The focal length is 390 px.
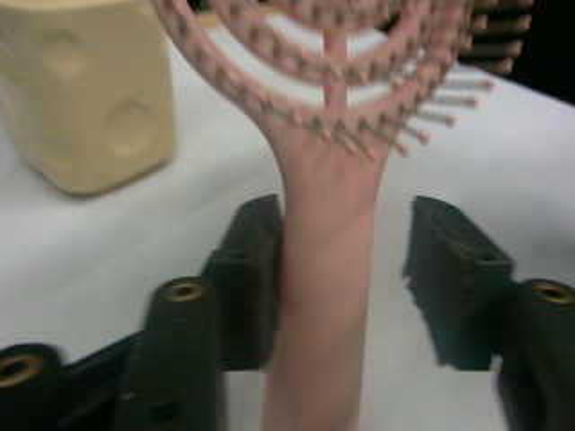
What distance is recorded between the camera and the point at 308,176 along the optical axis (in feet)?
0.289

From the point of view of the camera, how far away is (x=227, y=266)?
0.075 meters

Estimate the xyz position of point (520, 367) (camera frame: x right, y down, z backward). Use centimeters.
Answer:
(4.0, 2.6, -6.5)

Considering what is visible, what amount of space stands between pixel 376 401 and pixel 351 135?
0.443 feet

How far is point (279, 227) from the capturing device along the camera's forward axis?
3.78 inches

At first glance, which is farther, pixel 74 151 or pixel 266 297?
pixel 74 151

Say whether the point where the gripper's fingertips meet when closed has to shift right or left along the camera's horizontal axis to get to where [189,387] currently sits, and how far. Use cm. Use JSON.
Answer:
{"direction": "left", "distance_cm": 2.9}

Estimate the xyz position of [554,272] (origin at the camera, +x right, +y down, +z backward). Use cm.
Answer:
(17.2, 3.6, -24.0)

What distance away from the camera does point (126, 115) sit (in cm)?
22.6

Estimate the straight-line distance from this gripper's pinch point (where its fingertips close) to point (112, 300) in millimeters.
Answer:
136

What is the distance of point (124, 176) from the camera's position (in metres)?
0.249

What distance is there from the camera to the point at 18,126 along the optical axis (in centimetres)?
22.6

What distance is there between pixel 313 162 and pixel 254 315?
0.035 metres

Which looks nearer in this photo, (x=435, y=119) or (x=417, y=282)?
(x=417, y=282)

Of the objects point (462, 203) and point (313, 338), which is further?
point (462, 203)

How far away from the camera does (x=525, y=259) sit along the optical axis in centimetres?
24.5

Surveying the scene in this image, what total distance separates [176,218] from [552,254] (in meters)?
0.247

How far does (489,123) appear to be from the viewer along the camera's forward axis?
0.382 metres

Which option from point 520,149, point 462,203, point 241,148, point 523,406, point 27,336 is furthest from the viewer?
point 520,149

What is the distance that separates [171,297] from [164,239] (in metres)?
0.164

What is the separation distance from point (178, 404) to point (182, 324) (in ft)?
0.053

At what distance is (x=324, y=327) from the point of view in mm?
93

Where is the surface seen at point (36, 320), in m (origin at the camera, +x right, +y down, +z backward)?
(-0.115, 0.048, -0.185)

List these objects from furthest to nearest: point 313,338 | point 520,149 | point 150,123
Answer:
point 520,149 → point 150,123 → point 313,338

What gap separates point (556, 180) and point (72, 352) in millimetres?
365

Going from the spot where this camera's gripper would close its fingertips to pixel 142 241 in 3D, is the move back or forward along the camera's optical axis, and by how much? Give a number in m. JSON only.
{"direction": "forward", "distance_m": 0.113}

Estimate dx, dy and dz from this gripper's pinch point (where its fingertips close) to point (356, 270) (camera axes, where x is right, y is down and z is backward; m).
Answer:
(0.001, 0.006, 0.020)
